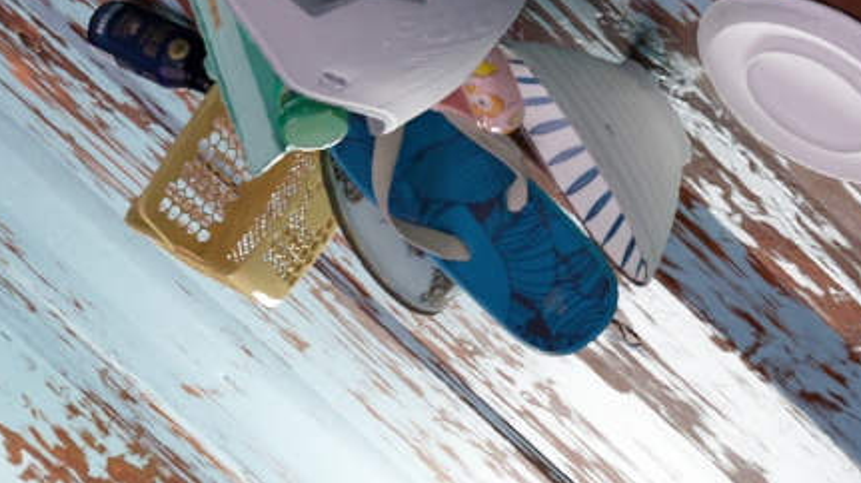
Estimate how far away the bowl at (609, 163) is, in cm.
113.9
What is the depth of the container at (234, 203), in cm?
145.5
